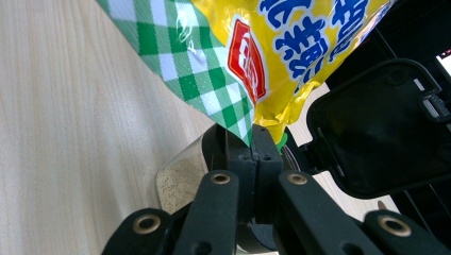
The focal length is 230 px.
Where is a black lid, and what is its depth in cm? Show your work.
Pixel: (380, 128)
Edges: (360, 75), (395, 190)
Span in pixels = √((395 - 360)² + (190 - 75)²) = 120 px
True span ≈ 7.4 cm
Distance from the camera = focal length · true span / span in pixels = 230 · 7.4 / 120 = 14.2 cm
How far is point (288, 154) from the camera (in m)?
0.157
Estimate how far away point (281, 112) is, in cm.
10.2
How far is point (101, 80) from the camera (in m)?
0.185
